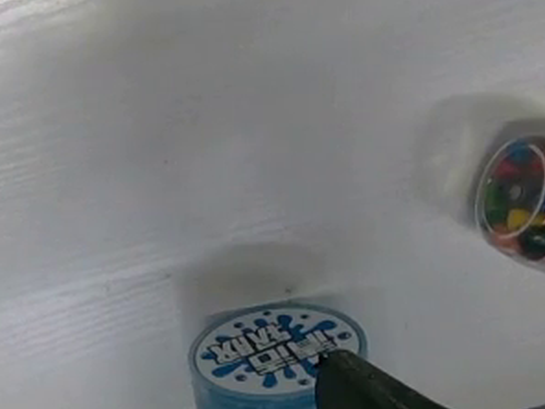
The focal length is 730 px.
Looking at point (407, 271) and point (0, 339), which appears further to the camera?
point (407, 271)

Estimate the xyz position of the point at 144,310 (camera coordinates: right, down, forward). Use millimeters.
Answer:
(-50, 42, 280)

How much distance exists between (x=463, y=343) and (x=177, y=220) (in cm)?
13.2

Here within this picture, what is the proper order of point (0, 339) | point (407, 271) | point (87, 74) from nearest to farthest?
1. point (87, 74)
2. point (0, 339)
3. point (407, 271)

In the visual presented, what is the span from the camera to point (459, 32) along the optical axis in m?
0.270

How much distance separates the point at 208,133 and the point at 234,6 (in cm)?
4.4

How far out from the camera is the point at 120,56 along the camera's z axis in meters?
0.248

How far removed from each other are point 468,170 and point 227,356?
0.114 meters

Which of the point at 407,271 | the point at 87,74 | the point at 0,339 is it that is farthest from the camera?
the point at 407,271

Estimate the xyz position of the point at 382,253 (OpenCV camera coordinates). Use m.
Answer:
(0.042, 0.019, 0.292)

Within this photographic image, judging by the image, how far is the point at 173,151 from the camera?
26.2 centimetres

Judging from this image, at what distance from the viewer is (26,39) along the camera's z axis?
0.240m

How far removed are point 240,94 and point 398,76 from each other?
0.184ft

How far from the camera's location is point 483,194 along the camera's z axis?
0.283 metres

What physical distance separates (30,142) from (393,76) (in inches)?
5.12

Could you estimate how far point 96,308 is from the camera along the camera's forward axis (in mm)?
275

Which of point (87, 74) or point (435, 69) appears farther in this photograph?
point (435, 69)

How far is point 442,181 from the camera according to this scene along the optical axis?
287 mm

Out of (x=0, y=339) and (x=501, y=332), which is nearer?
(x=0, y=339)

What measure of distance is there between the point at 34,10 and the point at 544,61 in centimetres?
17.9

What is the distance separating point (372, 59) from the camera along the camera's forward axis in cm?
26.7

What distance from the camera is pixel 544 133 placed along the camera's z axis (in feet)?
0.942

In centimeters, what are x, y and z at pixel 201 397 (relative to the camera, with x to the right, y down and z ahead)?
(-2.5, 6.7, 24.9)
